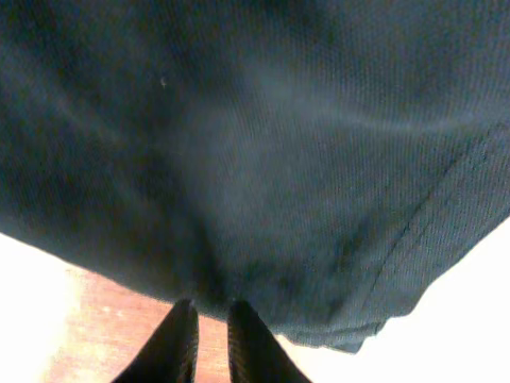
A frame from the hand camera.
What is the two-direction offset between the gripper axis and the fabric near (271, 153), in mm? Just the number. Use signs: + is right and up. (+15, +42)
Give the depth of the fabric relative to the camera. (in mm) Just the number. 90
